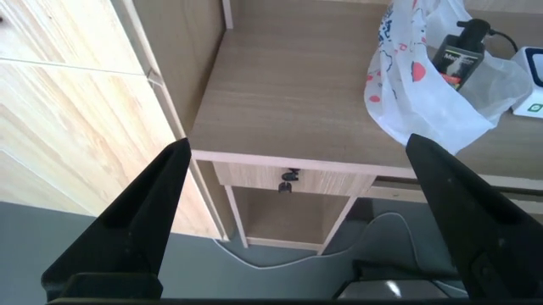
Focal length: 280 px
In this picture, how far from the camera is the spot at pixel (389, 267)?
~98.9 cm
Depth comparison between the spot at pixel (485, 281) and the spot at pixel (528, 136): which is farther?
The spot at pixel (528, 136)
Report the depth value at the spot at pixel (60, 110).
~46.8 cm
